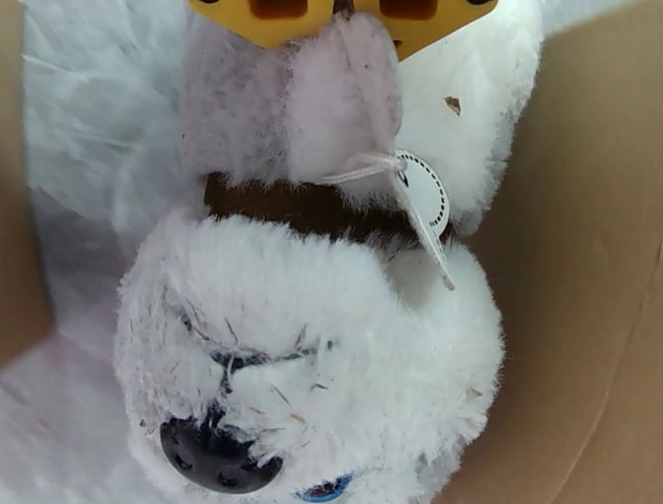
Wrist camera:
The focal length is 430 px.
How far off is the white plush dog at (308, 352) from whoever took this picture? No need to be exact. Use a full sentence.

The estimated depth of the white plush dog at (308, 352) from the camera is 82 mm.

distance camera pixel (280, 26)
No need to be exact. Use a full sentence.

The depth of pixel (280, 26) is 71 mm.

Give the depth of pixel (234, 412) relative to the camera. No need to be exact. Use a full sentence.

Pixel (234, 412) has a depth from the camera of 81 mm.

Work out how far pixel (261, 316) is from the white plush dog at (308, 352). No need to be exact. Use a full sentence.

Pixel (261, 316) and the white plush dog at (308, 352) sit about 12 mm from each other.

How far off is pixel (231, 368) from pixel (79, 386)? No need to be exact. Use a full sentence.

As the crow flies, pixel (79, 386) to pixel (231, 368) is 224 mm.

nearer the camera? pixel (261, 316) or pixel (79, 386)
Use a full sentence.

Looking at pixel (261, 316) and pixel (79, 386), what sits nearer the lens is pixel (261, 316).

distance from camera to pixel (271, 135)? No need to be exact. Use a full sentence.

The range from the camera to pixel (271, 135) is 88 mm.

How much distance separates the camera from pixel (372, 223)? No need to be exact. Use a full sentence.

The range from the camera to pixel (372, 223) is 91 mm.

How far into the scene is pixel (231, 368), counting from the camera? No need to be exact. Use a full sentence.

Measured from the camera, pixel (231, 368) is 81 mm away.

